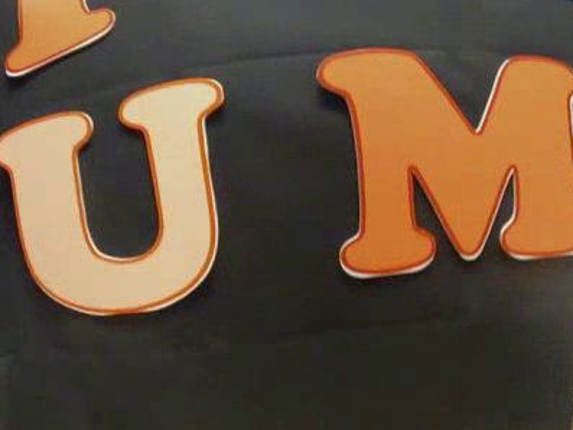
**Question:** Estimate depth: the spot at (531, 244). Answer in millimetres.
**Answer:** 519 mm

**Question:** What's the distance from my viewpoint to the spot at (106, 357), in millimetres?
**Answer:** 505 mm

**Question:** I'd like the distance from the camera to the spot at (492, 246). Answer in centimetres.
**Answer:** 52 cm

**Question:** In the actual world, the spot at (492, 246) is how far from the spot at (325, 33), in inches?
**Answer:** 14 in

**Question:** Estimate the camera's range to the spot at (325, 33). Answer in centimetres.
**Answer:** 54 cm

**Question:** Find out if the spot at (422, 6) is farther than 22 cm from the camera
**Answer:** Yes

